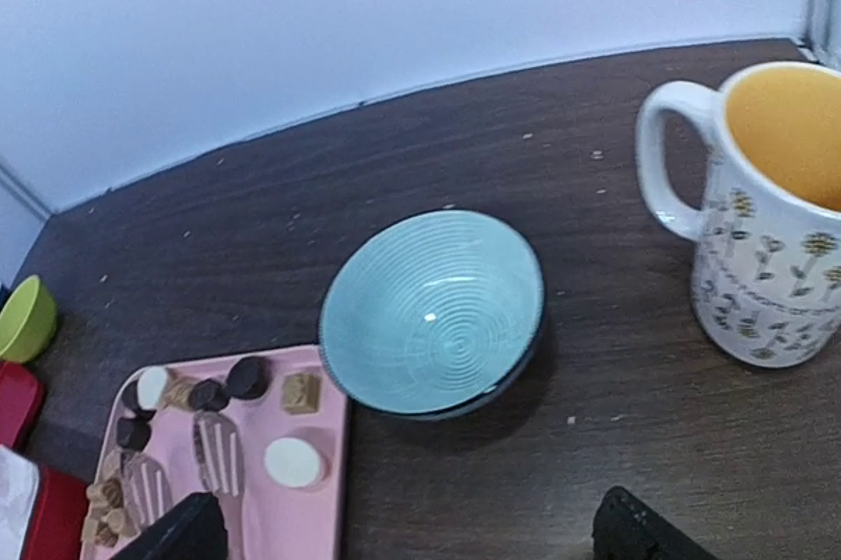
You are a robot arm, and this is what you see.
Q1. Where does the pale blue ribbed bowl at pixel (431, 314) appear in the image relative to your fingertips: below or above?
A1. Above.

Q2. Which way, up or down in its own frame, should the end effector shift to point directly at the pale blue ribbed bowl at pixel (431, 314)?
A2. Down.

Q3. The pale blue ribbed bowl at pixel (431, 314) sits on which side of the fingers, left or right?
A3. Right.

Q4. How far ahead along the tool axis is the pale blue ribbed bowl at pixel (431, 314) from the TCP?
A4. 16.7 cm.

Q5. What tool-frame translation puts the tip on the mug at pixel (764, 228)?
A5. 12.2 cm to the right, 4.8 cm up and 6.1 cm forward.

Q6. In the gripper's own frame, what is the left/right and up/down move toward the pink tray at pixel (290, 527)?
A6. 6.3 cm to the left and 14.0 cm down.

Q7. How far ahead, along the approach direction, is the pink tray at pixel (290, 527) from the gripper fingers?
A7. 9.4 cm.

